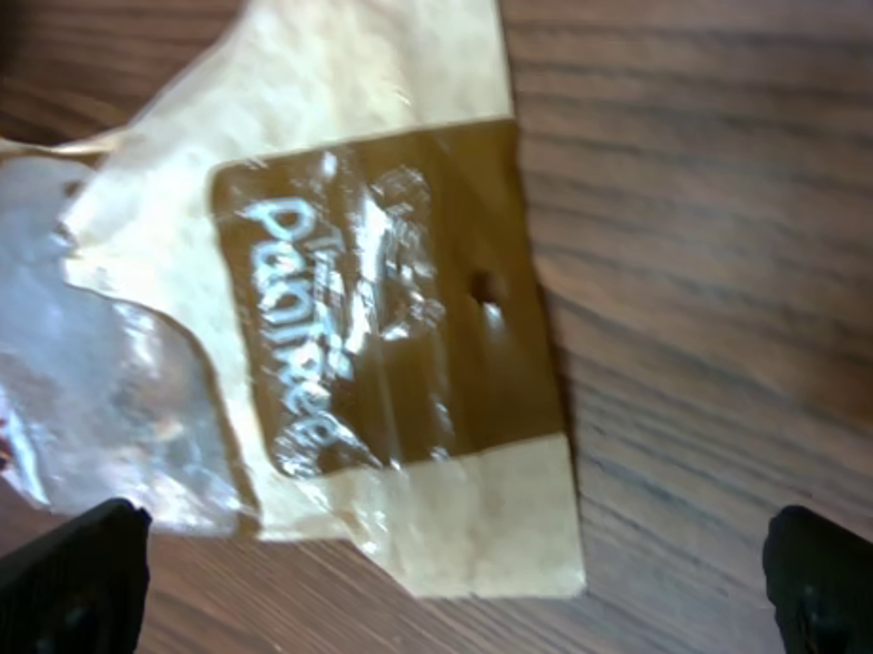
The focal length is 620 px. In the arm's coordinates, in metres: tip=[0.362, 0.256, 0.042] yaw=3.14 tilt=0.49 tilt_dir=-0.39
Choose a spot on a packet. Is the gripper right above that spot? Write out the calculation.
Packet: pixel (297, 210)
Going straight down, the gripper lands at: (570, 417)
Offset right in the picture ~ -0.053 m
Offset up in the picture ~ 0.046 m
Picture right, in the arm's axes = (cos(yaw), sin(yaw)) = (cos(3.14), sin(3.14)) = (-1.000, 0.002)
Picture up, in the arm's axes = (-sin(yaw), cos(yaw)) = (-0.002, -1.000)
Move = offset right * picture right + offset up * picture up = -0.053 * (-1.000, 0.002) + 0.046 * (-0.002, -1.000) = (0.053, -0.046) m
Target = tip + move = (0.362, 0.256) + (0.053, -0.046) = (0.415, 0.210) m
Length of the move = sqrt(0.053**2 + (-0.046)**2) = 0.070 m
Lined up (within 0.02 m)? 0.070 >= 0.02, so no
